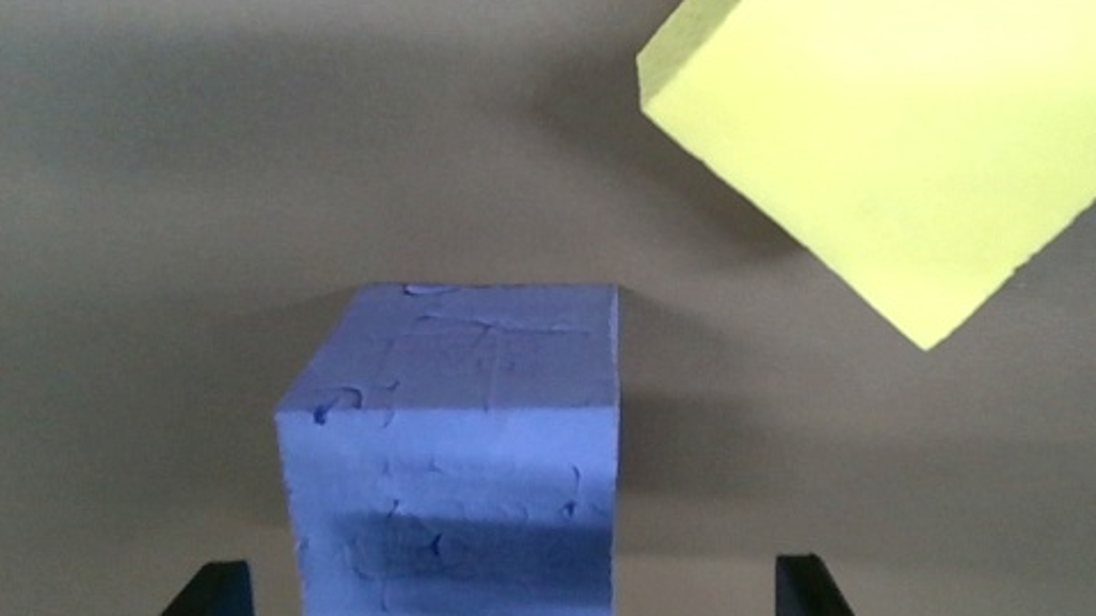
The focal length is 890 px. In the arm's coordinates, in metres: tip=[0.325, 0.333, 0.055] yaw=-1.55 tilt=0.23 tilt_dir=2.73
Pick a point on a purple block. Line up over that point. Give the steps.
Purple block: pixel (456, 472)
Going straight down, the gripper lands at: (516, 569)
Gap right in the picture ≈ -0.010 m
Gap up in the picture ≈ 0.023 m
Picture right, in the arm's axes = (cos(yaw), sin(yaw)) = (cos(-1.55), sin(-1.55)) = (0.021, -1.000)
Picture up, in the arm's axes = (-sin(yaw), cos(yaw)) = (1.000, 0.021)
Move = gap right · picture right + gap up · picture up = -0.010 · (0.021, -1.000) + 0.023 · (1.000, 0.021) = (0.023, 0.010) m
Goal = tip + move = (0.325, 0.333) + (0.023, 0.010) = (0.348, 0.343) m
Distance to move = √(0.023² + 0.010²) = 0.025 m
Lined up already (within 0.02 m)? 0.025 ≥ 0.02, so no
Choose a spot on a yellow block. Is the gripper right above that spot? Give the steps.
Yellow block: pixel (936, 72)
Going straight down, the gripper lands at: (516, 569)
Gap right in the picture ≈ 0.065 m
Gap up in the picture ≈ 0.092 m
Picture right, in the arm's axes = (cos(yaw), sin(yaw)) = (cos(-1.55), sin(-1.55)) = (0.021, -1.000)
Picture up, in the arm's axes = (-sin(yaw), cos(yaw)) = (1.000, 0.021)
Move = gap right · picture right + gap up · picture up = 0.065 · (0.021, -1.000) + 0.092 · (1.000, 0.021) = (0.093, -0.063) m
Goal = tip + move = (0.325, 0.333) + (0.093, -0.063) = (0.418, 0.270) m
Distance to move = √(0.093² + (-0.063)²) = 0.112 m
Lined up (within 0.02 m)? 0.112 ≥ 0.02, so no
